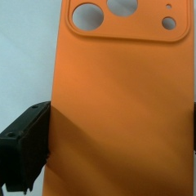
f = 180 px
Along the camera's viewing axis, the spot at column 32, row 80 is 13cm out.
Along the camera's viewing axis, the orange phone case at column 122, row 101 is 8cm out.
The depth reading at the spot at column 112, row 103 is 8cm.
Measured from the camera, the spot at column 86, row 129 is 8cm away.
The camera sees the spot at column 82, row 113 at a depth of 8cm.
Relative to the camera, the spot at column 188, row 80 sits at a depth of 8cm.
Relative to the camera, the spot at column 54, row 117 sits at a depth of 8cm.
